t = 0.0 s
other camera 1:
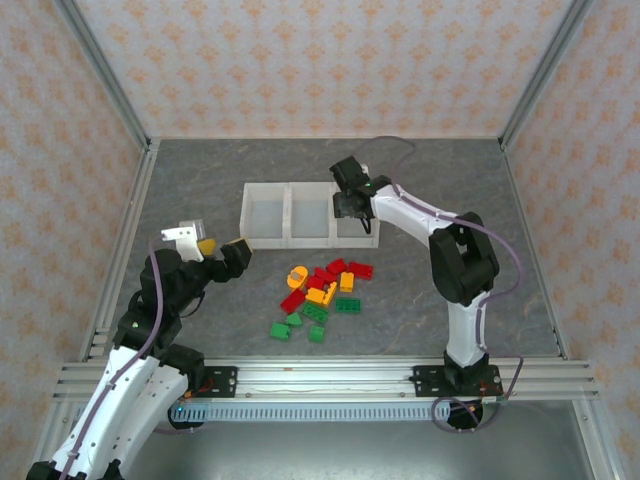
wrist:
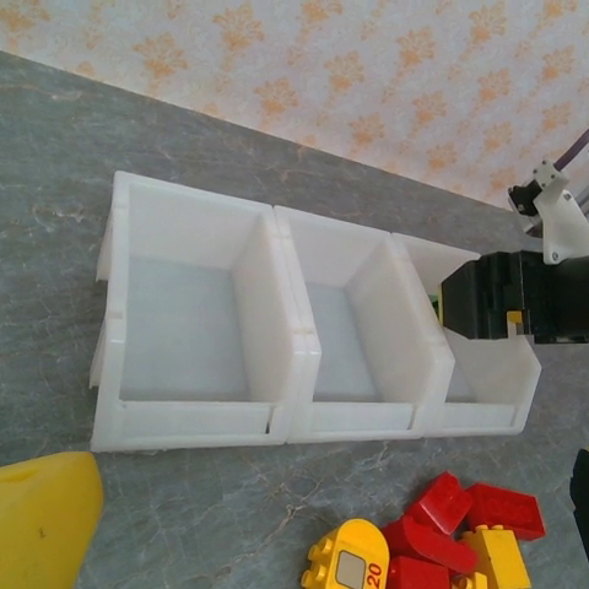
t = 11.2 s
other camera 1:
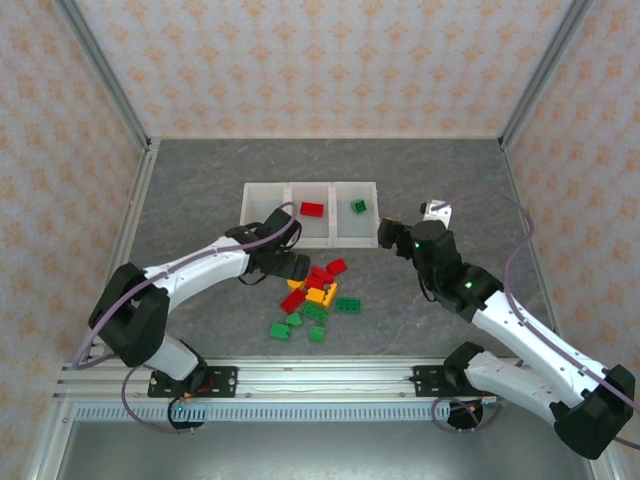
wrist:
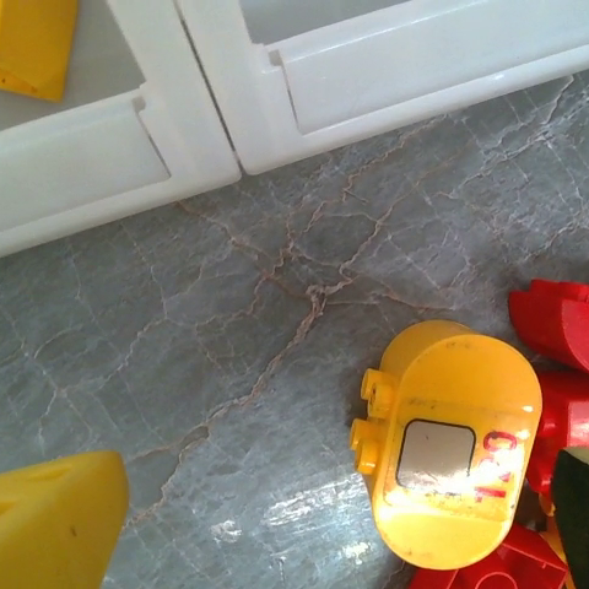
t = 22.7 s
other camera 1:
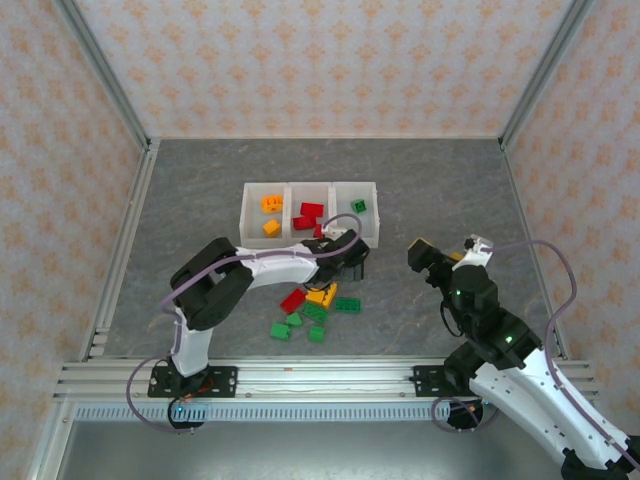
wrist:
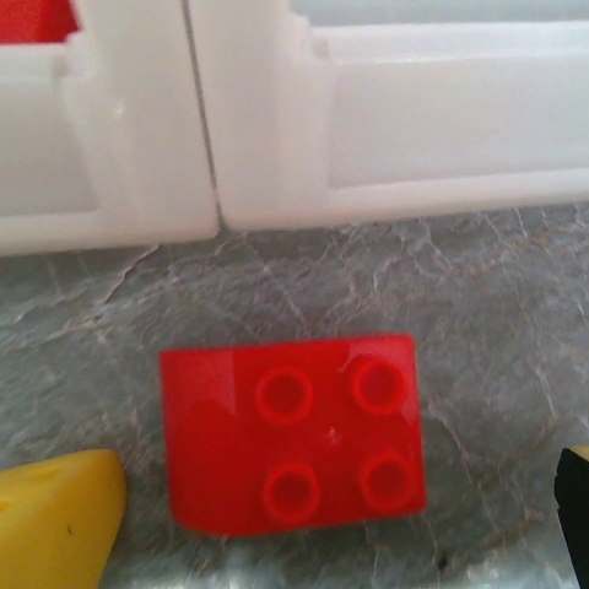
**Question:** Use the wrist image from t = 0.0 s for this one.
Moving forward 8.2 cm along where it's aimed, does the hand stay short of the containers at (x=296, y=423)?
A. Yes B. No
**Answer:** A. Yes

